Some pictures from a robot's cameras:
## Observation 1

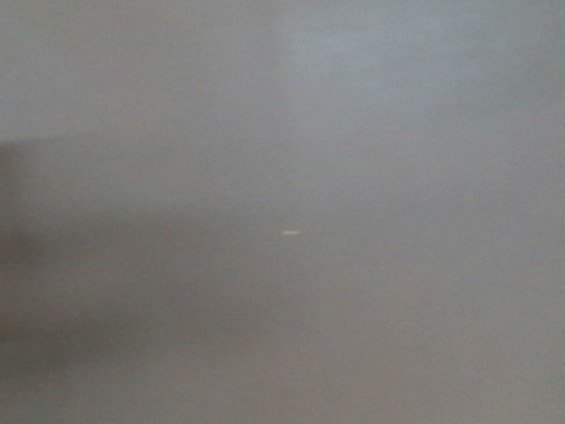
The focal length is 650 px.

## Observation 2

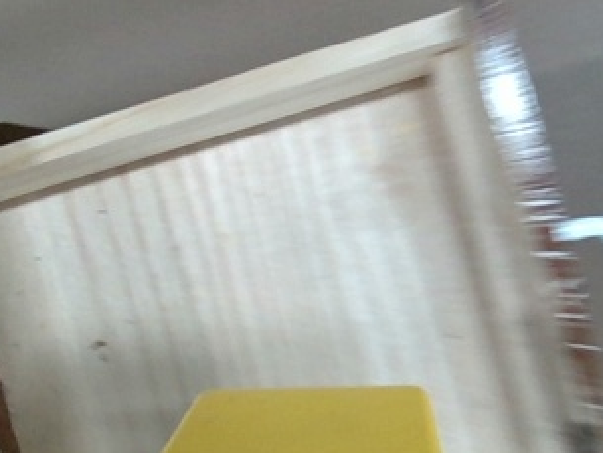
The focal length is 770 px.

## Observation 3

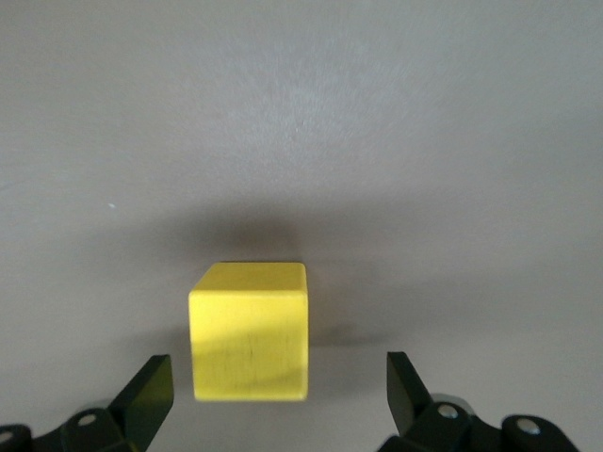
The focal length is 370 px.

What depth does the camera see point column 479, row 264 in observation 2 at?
Around 29.2 centimeters.
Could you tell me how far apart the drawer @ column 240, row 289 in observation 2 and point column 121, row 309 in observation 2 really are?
5.2 centimeters
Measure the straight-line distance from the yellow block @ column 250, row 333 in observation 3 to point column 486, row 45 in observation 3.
Roughly 17.7 centimeters.
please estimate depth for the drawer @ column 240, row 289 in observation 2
Somewhere near 31.4 centimeters.
